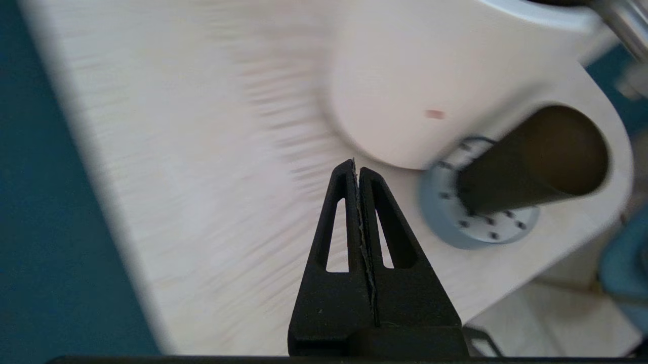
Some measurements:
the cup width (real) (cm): 6.9
